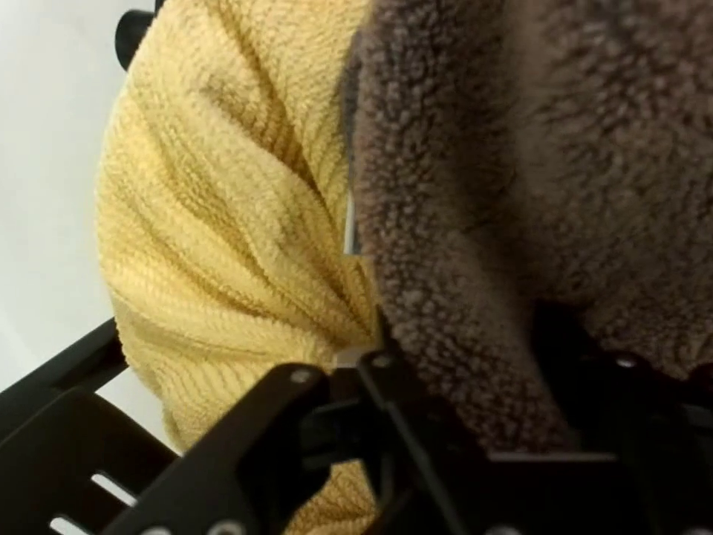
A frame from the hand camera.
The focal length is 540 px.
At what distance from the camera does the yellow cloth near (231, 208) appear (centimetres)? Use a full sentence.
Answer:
The distance from the camera to the yellow cloth near (231, 208) is 20.5 centimeters.
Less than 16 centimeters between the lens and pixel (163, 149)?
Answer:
no
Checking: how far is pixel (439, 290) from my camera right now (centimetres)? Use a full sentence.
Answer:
From where the picture was taken, pixel (439, 290) is about 13.5 centimeters away.
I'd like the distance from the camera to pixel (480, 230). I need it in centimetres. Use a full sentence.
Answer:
The depth of pixel (480, 230) is 14.3 centimeters.
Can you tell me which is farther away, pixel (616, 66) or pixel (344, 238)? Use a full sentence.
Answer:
Of pixel (616, 66) and pixel (344, 238), the more remote from the camera is pixel (344, 238).
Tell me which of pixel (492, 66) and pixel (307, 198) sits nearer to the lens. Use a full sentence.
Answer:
Of pixel (492, 66) and pixel (307, 198), the lower depth value goes to pixel (492, 66).
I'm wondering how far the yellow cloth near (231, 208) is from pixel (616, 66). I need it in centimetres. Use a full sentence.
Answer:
The 3D distance between pixel (616, 66) and the yellow cloth near (231, 208) comes to 13.6 centimeters.
